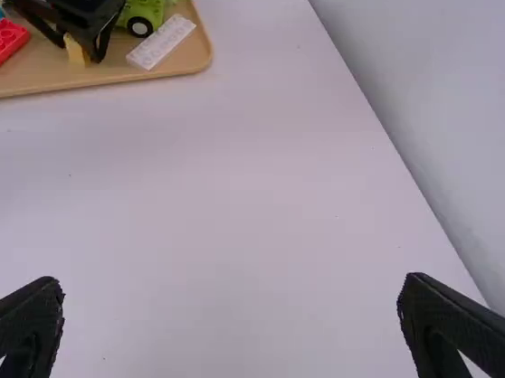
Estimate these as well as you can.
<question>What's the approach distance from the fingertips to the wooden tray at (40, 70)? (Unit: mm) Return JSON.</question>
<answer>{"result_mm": 304}</answer>
